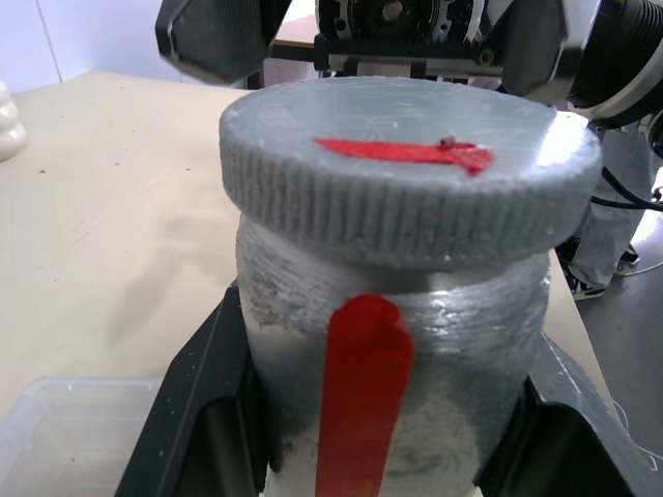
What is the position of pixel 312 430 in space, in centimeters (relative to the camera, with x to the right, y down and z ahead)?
(-0.3, 2.7, 6.0)

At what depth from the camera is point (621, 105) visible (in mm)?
226

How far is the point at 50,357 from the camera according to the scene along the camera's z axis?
10.02 inches

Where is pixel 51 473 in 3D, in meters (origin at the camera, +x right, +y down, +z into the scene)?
(-0.133, 0.107, 0.194)

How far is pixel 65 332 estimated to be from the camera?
0.273m

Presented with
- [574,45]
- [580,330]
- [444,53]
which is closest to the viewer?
[574,45]

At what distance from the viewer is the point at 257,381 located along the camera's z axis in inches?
2.53

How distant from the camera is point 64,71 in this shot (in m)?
0.772

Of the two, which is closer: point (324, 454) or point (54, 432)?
point (324, 454)

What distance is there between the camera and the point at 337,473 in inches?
2.43

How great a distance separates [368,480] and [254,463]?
0.059 feet

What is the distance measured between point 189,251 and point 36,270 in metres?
0.118

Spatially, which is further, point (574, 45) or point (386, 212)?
point (574, 45)

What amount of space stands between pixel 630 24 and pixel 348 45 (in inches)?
6.20

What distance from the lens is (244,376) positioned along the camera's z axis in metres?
0.061

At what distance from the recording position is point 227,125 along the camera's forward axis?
0.059m

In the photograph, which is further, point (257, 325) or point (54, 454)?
point (54, 454)

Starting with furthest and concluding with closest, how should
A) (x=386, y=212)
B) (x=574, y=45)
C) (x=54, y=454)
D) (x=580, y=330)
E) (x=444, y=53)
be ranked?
(x=580, y=330) > (x=54, y=454) > (x=444, y=53) > (x=574, y=45) > (x=386, y=212)

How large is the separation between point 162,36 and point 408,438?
8.3 centimetres

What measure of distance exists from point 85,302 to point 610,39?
360 millimetres

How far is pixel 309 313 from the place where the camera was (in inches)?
2.18

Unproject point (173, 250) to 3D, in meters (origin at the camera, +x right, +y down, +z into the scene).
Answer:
(-0.135, 0.000, 0.352)

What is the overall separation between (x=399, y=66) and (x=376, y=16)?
0.69 inches
